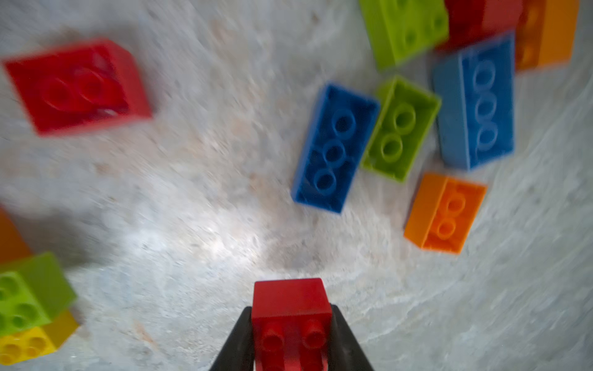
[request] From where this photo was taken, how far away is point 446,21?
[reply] 11.0 cm
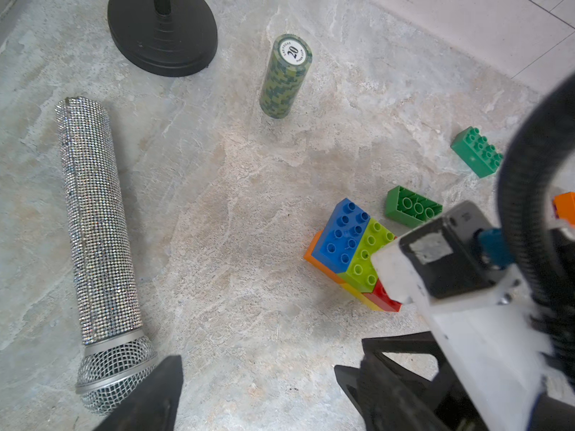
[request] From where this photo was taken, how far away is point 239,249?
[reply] 23.5 cm
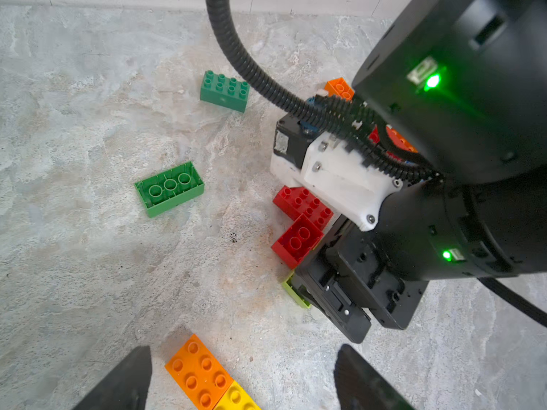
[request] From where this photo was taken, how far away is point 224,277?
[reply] 23.5 cm
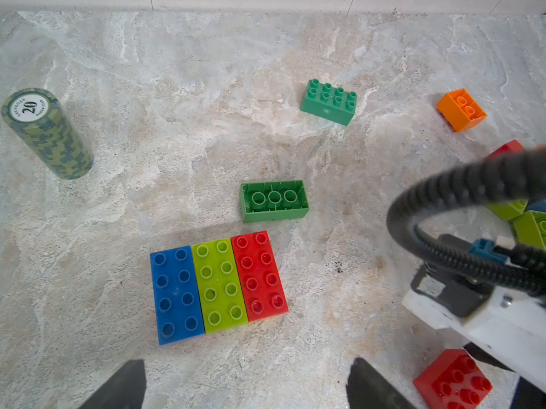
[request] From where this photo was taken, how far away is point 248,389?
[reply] 19.0 cm
